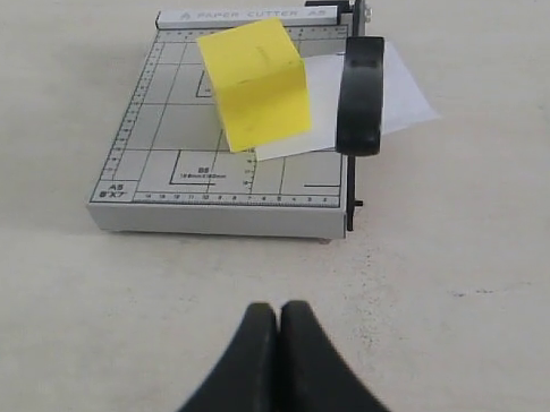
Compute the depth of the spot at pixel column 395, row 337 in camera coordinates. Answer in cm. 34.0 centimetres.
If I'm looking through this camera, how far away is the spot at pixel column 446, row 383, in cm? The spot at pixel column 446, row 383 sits about 32.0 centimetres away.
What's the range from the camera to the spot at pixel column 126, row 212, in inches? Depth: 15.2 inches.
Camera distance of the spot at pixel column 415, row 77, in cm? 48.7 centimetres or so.
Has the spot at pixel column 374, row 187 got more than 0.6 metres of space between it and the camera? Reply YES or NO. NO
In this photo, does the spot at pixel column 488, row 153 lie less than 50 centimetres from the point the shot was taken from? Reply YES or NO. YES
